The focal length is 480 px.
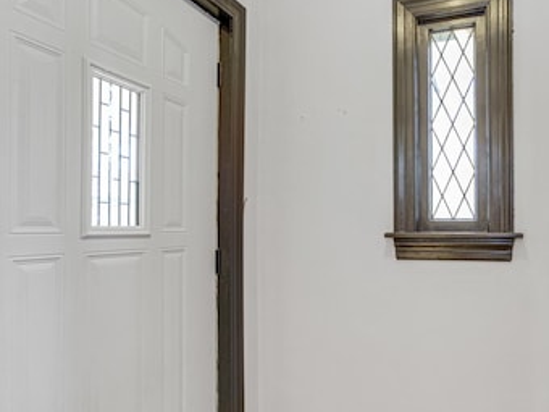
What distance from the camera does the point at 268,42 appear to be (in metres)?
2.35

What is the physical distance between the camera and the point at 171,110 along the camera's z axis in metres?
1.85

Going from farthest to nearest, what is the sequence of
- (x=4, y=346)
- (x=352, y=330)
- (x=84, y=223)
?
1. (x=352, y=330)
2. (x=84, y=223)
3. (x=4, y=346)

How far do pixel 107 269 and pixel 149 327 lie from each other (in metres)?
0.28

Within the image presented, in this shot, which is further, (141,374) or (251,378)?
(251,378)

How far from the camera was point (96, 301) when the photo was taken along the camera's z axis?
5.02 feet

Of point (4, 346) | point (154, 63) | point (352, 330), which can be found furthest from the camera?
point (352, 330)

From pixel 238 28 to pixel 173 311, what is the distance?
1.22m

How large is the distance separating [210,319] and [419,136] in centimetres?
116

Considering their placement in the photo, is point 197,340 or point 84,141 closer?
point 84,141

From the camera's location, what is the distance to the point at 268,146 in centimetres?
230

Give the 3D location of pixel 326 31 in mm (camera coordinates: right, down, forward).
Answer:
(248, -788, 2201)

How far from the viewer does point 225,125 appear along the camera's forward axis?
6.86ft

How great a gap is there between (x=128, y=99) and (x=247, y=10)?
883mm

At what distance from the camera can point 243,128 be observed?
7.10 ft

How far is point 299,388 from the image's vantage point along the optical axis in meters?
2.20

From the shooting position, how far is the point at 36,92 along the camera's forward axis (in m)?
1.36

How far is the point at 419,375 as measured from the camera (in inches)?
75.9

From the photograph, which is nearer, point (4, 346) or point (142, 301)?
point (4, 346)

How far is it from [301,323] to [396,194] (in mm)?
746

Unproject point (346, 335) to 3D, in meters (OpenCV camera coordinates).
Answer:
(0.33, 0.58, 2.10)

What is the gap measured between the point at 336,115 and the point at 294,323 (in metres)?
0.98

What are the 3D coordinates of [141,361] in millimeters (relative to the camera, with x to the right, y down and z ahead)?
(-444, 531, 1683)
